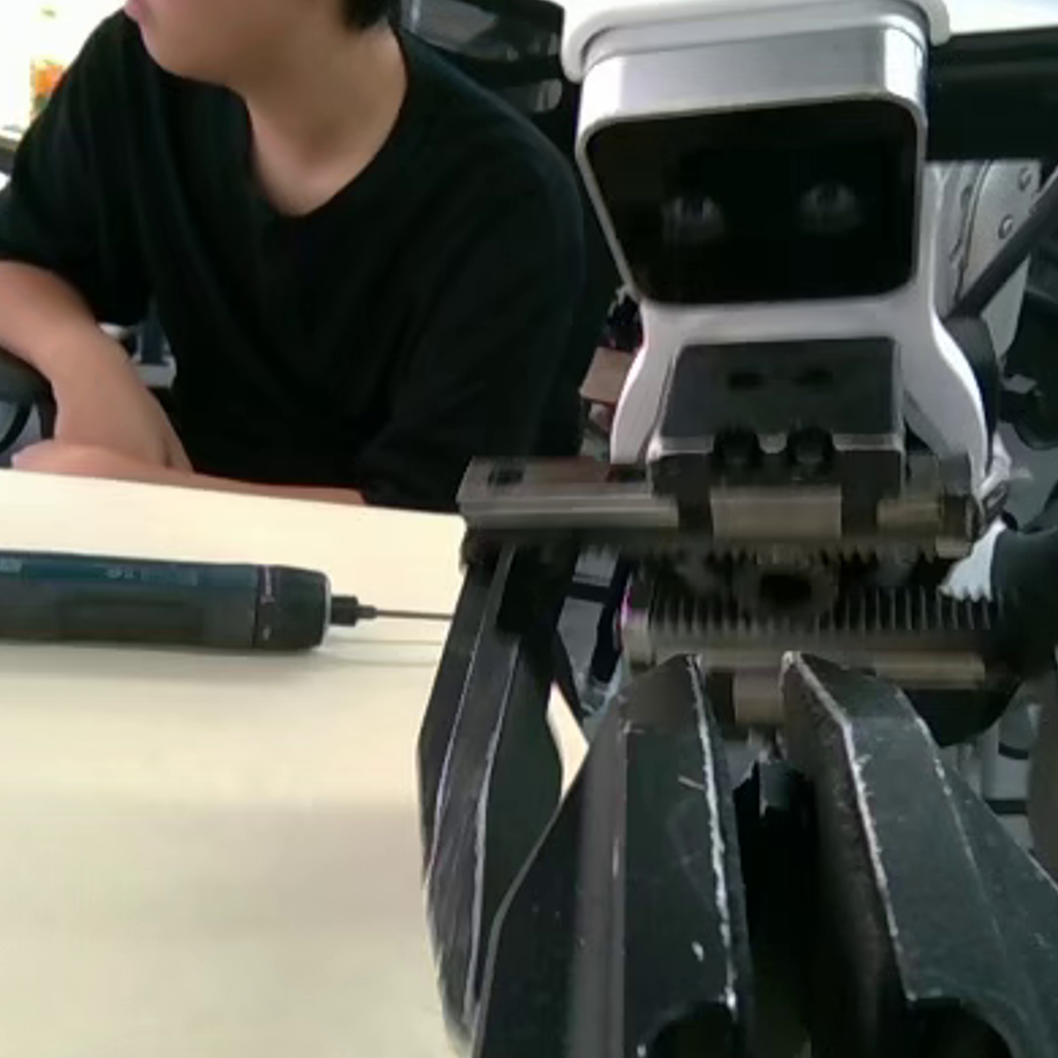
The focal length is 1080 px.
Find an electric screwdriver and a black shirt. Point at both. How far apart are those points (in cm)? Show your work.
Electric screwdriver: pixel (118, 600), depth ≈ 47.2 cm
Black shirt: pixel (307, 253), depth ≈ 87.2 cm
Offset in the image plane ≈ 29.4 cm
Depth offset = 87.2 − 47.2 = 40.0 cm
Total distance = √(offset in the image plane² + depth offset²) = √(29.4² + 40.0²) = 49.6 cm
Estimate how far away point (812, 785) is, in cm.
7.6
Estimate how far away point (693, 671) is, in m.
0.088
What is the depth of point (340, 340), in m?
0.889
